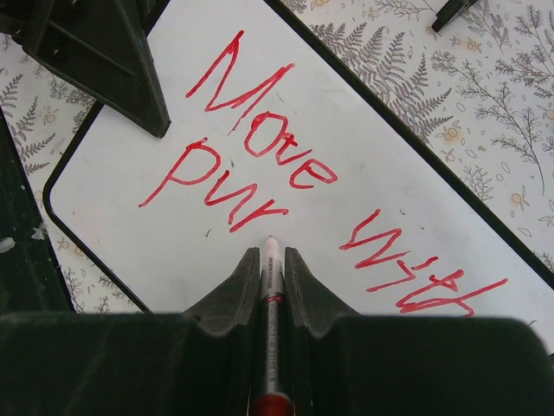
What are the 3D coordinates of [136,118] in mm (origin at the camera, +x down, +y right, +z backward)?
(-55, -83, -200)

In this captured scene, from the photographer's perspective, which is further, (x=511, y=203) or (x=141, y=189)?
(x=511, y=203)

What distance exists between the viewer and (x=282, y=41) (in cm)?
17.9

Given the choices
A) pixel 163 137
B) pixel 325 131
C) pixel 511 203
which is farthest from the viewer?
pixel 511 203

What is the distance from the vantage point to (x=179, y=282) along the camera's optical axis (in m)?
0.228

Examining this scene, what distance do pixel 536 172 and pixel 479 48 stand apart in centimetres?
12.8

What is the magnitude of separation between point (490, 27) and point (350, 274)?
30.2 centimetres

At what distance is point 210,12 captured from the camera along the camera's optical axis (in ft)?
0.603

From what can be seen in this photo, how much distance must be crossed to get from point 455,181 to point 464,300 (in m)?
0.067

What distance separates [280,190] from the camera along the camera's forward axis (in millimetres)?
198

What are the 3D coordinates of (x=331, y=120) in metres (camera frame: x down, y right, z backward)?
(-0.049, 0.029, -0.183)

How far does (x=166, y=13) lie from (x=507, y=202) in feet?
0.982

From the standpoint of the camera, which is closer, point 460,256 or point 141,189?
point 460,256

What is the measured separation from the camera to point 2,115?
12.30 inches

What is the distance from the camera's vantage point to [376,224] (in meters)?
0.188

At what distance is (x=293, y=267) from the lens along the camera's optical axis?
120 mm

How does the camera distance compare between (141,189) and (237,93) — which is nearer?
(237,93)

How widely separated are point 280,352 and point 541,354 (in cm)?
6.1

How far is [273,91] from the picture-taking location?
185 mm

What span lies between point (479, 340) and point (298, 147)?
0.163 meters

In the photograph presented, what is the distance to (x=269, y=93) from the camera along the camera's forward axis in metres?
0.186

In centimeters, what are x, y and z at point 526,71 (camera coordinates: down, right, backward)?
(-13.2, 23.5, -31.7)

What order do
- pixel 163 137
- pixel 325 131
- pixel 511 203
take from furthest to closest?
pixel 511 203, pixel 163 137, pixel 325 131
